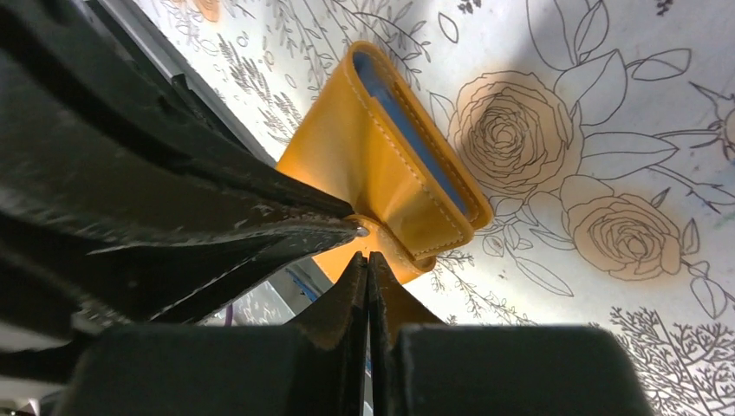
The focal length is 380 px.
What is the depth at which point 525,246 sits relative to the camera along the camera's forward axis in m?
0.124

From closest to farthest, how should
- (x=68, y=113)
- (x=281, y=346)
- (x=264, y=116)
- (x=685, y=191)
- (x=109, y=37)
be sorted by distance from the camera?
1. (x=281, y=346)
2. (x=68, y=113)
3. (x=685, y=191)
4. (x=264, y=116)
5. (x=109, y=37)

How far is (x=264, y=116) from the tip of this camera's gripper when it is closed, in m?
0.109

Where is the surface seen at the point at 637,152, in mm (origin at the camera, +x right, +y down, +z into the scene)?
(63, -14, 88)

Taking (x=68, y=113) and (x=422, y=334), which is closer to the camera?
(x=422, y=334)

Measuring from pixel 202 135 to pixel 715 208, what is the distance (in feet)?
0.411

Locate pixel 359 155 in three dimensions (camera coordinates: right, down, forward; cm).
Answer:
(-0.4, -2.1, 13.6)

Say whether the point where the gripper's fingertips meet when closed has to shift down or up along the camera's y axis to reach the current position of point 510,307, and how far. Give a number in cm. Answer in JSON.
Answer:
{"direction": "down", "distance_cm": 1.8}

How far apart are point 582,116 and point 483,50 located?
0.031 metres

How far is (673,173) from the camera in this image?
84 millimetres

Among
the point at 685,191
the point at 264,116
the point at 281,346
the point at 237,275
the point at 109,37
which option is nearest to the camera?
the point at 281,346

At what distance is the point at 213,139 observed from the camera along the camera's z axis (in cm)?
10.5

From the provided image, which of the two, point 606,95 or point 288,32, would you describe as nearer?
point 606,95

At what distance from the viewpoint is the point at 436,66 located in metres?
0.115

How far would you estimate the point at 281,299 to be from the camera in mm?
341

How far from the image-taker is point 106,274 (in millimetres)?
87

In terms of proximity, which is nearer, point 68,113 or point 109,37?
point 68,113

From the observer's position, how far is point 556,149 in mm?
101

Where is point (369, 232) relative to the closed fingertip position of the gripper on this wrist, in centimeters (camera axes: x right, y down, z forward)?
(0.0, -1.0, 0.4)

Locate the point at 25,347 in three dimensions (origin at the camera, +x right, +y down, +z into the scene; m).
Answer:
(-0.068, 0.027, 0.073)

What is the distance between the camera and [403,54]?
122mm

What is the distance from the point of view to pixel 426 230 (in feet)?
0.440

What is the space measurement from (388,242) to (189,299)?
0.074 m

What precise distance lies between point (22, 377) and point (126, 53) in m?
0.301

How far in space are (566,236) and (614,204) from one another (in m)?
0.018

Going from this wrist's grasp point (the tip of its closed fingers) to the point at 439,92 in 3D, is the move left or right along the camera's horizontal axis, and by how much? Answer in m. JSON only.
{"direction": "right", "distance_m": 0.022}

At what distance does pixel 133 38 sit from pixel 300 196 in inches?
10.78
